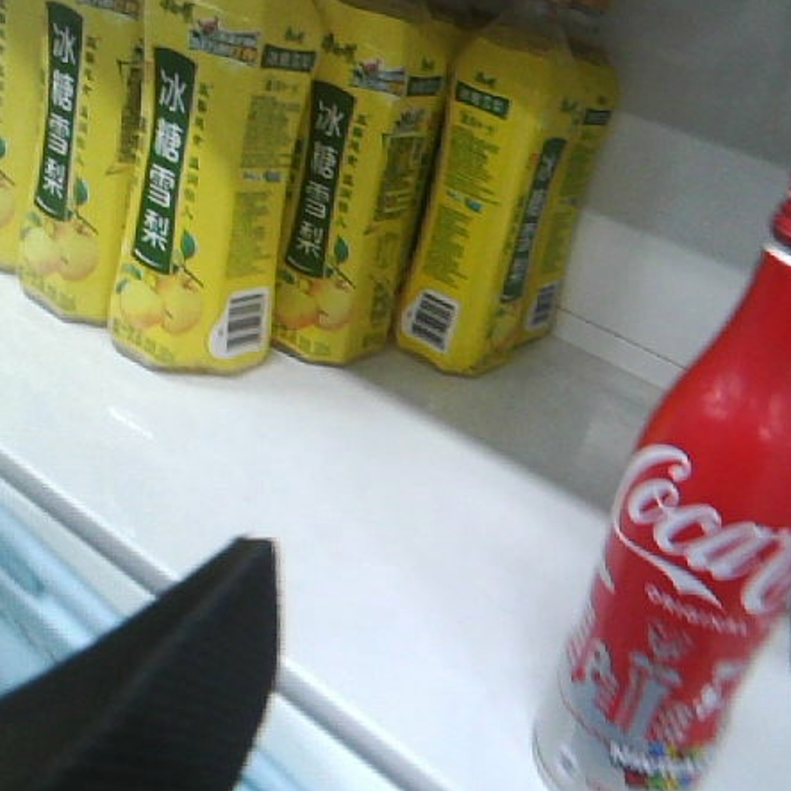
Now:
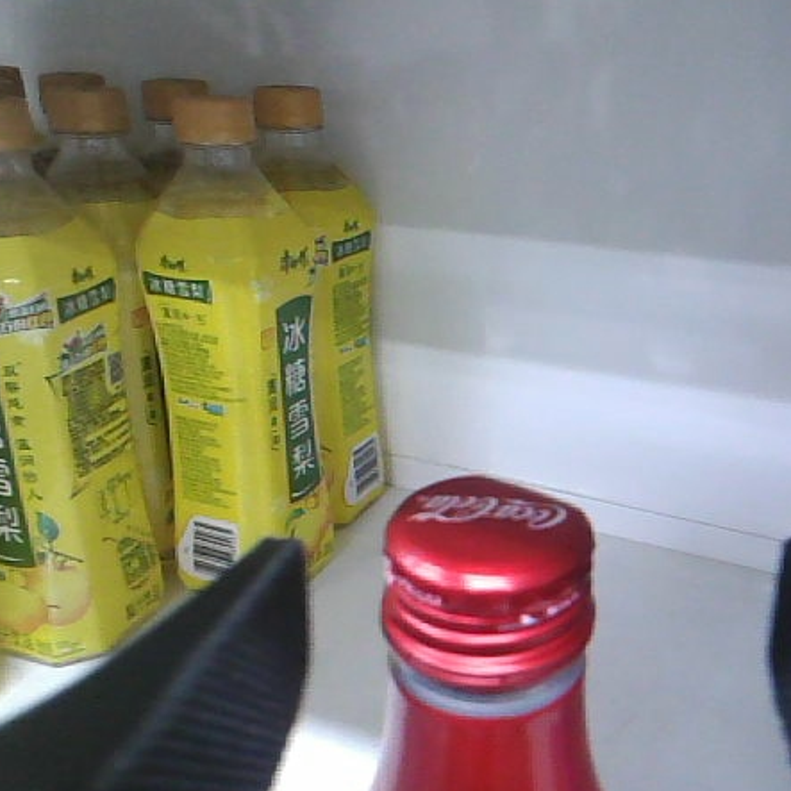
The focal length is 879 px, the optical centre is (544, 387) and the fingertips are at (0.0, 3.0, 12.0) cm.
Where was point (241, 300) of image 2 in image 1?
[528, 123]
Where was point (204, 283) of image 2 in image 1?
[506, 101]
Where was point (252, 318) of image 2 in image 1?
[529, 140]
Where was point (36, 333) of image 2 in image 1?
[390, 96]
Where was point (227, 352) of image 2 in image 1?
[501, 162]
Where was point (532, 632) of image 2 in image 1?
out of view
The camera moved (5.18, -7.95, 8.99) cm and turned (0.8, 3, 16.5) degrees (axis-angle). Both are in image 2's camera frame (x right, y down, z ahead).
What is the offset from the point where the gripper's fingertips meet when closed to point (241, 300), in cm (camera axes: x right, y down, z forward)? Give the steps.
Same point in image 1: (528, 123)
Lens distortion: small
Without the rotation = (528, 123) rotated by (-0.8, -3, -16.5) degrees = (410, 157)
Parallax in x = 410 - 241 = 169 px
Pixels from centre = 410 - 544 = -134 px
Depth = (focal length * move right - pixels from centre * move ahead) / parallax = (879 * 5.18 - (-134) * 8.99) / 169 = (4553.22 - (-1204.66)) / 169 = 5757.88 / 169 = 34.1 cm
Right of the camera = (x - centre x) * depth / focal length = (241 - 544) * 34.1 / 879 = -11.8 cm
Down from the camera = (y - centre y) * depth / focal length = (300 - 387) * 34.1 / 879 = -3.4 cm
From the fingertips = (right, down, depth) - fingertips = (-11.8, -3.4, 34.1) - (0.0, 3.0, 12.0) = (-11.8, -6.4, 22.1) cm
Between the fingers? no
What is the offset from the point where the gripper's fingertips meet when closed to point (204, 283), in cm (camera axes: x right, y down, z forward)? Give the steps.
Same point in image 1: (506, 101)
Lens distortion: small
Without the rotation = (506, 101) rotated by (-0.8, -3, -16.5) degrees = (382, 142)
Parallax in x = 382 - 204 = 178 px
Pixels from centre = 382 - 544 = -162 px
Depth = (focal length * move right - pixels from centre * move ahead) / parallax = (879 * 5.18 - (-162) * 8.99) / 178 = (4553.22 - (-1456.38)) / 178 = 6009.6 / 178 = 33.8 cm
Right of the camera = (x - centre x) * depth / focal length = (204 - 544) * 33.8 / 879 = -13.1 cm
Down from the camera = (y - centre y) * depth / focal length = (283 - 387) * 33.8 / 879 = -4.0 cm
From the fingertips = (right, down, depth) - fingertips = (-13.1, -4.0, 33.8) - (0.0, 3.0, 12.0) = (-13.1, -7.0, 21.8) cm
Between the fingers? no
